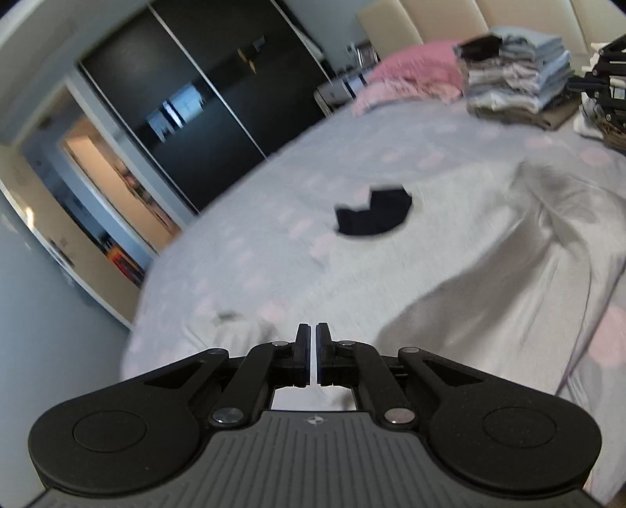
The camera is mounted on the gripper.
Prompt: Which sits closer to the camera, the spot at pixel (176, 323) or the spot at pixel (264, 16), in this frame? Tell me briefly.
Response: The spot at pixel (176, 323) is nearer the lens.

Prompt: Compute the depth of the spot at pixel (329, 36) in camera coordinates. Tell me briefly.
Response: It's 6.2 feet away.

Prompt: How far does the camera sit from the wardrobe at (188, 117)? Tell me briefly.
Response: The wardrobe at (188, 117) sits about 6.6 feet away.

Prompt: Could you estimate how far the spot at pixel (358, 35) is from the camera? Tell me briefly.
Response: About 5.4 feet from the camera.

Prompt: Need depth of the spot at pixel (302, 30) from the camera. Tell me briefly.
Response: It's 6.6 feet away.

